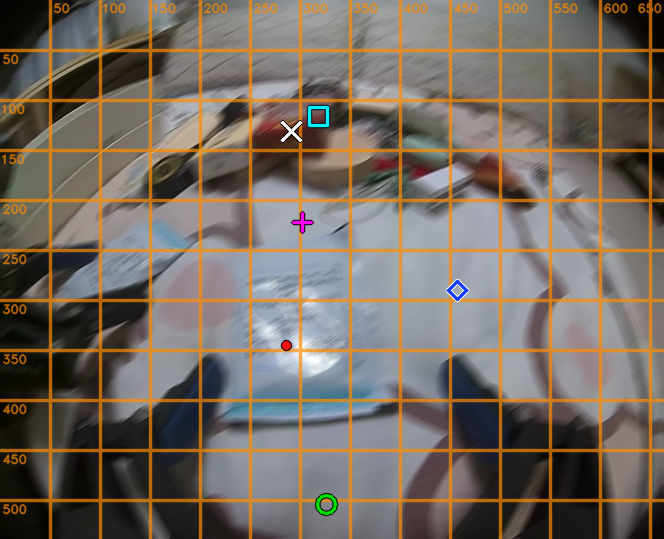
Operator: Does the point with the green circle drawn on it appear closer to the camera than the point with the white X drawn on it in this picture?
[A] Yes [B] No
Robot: A
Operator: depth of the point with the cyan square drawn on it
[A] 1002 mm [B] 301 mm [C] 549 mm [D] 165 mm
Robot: D
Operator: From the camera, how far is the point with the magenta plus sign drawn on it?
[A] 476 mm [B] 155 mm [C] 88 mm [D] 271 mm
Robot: B
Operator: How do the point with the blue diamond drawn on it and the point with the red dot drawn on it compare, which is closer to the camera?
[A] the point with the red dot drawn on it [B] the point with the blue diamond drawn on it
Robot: A
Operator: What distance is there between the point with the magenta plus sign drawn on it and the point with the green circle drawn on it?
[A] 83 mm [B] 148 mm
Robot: B
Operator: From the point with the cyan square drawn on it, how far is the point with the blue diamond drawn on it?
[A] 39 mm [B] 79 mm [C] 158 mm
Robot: C
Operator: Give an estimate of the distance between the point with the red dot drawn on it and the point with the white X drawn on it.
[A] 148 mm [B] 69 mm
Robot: A
